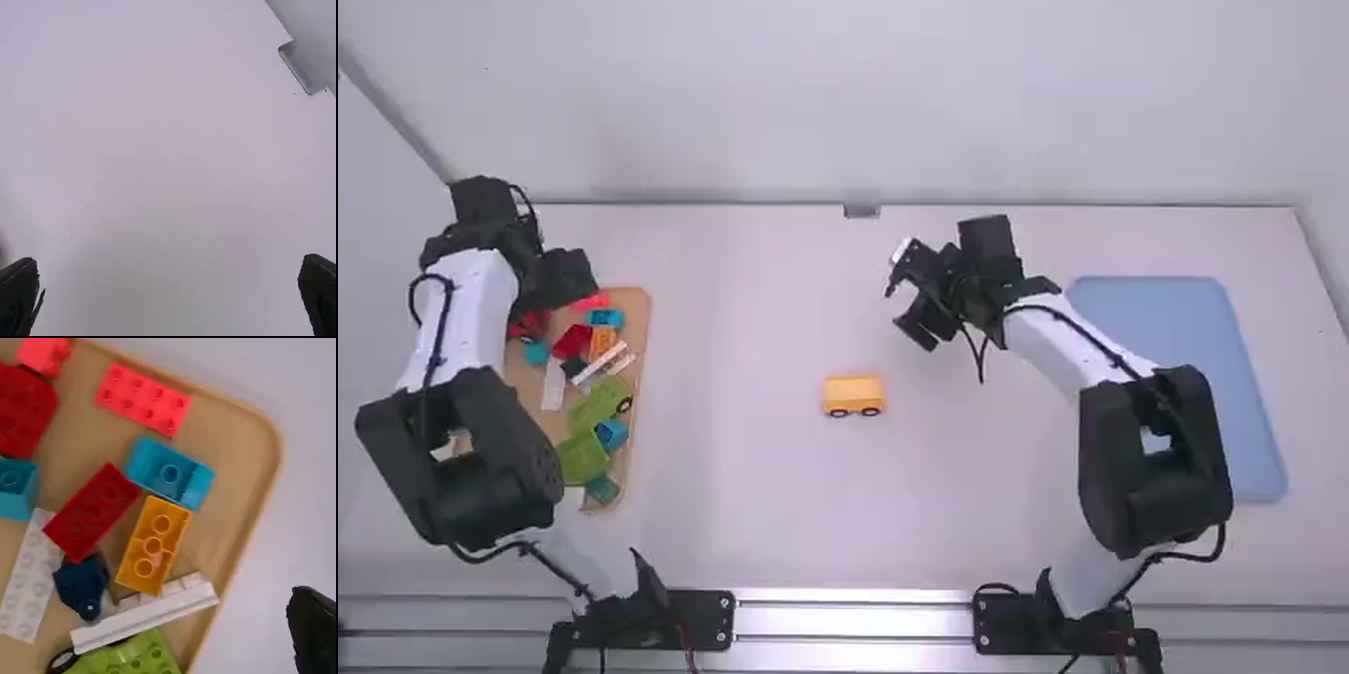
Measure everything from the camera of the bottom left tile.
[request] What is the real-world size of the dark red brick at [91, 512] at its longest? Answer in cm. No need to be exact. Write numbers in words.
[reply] six centimetres
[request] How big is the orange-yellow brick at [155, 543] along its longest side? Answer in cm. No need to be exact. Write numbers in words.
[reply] six centimetres
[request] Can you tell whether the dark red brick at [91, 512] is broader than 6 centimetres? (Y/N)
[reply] N
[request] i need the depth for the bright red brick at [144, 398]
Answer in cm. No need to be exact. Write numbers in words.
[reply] twenty-four centimetres
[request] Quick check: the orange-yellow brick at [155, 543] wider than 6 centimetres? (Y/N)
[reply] N
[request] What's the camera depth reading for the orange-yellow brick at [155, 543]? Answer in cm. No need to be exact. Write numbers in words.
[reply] twenty-three centimetres
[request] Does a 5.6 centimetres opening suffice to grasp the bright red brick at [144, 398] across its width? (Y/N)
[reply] Y
